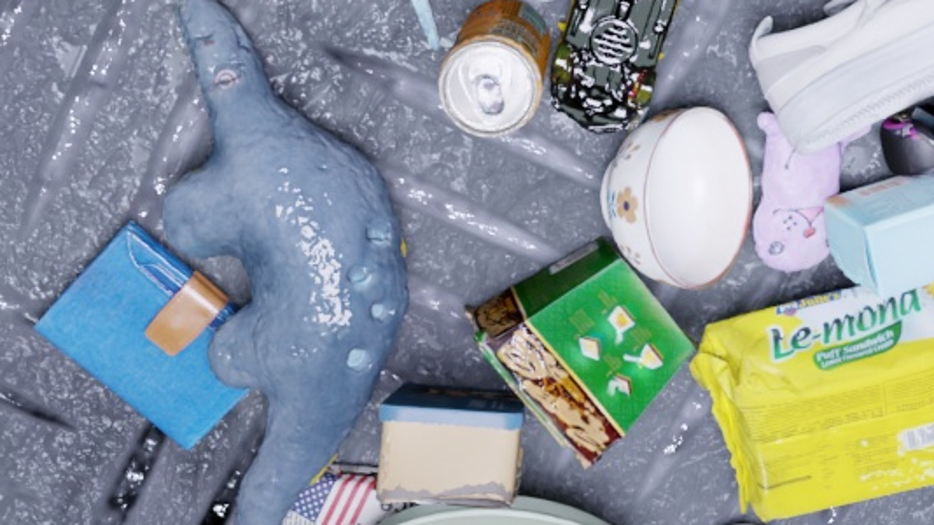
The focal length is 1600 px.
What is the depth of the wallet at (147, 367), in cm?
104.8
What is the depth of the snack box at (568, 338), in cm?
102.8
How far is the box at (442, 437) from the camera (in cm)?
99.6
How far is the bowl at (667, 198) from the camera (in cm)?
100.9
